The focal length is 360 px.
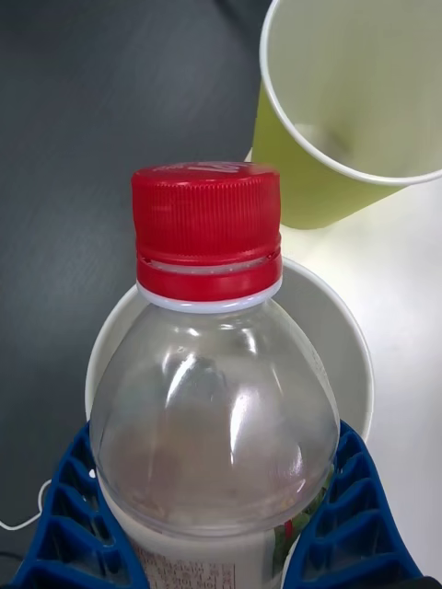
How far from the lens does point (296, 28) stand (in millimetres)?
320

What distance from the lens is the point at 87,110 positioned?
1.272 metres

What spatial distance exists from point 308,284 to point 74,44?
1484 mm

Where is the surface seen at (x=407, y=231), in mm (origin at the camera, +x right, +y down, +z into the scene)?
(274, -95, 525)

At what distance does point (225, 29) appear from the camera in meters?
1.279

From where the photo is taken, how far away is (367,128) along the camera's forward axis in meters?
0.437

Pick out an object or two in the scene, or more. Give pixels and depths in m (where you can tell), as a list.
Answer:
- plastic bottle [215, 386]
- green bin [354, 102]: 0.428 m

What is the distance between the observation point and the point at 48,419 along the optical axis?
46.97 inches

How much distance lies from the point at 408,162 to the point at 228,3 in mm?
1307

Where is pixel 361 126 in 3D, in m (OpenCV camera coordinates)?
(0.175, -0.210, 0.444)

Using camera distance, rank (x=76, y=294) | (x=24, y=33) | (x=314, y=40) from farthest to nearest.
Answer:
(x=24, y=33) → (x=76, y=294) → (x=314, y=40)

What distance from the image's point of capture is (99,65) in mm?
1285

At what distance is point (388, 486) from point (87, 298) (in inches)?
40.57

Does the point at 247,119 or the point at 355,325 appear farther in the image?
the point at 247,119

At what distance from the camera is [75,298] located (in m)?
1.221

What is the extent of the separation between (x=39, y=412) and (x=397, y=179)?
1.267m

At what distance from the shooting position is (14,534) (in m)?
1.155

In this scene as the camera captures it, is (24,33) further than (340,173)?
Yes
